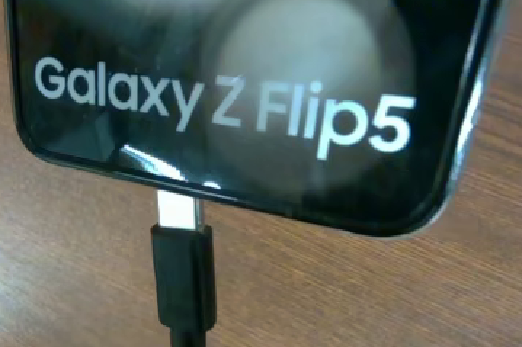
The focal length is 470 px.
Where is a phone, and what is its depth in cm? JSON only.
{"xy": [259, 84], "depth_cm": 6.5}
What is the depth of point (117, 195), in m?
0.317
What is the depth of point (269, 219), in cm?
29.1
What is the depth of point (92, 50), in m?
0.074
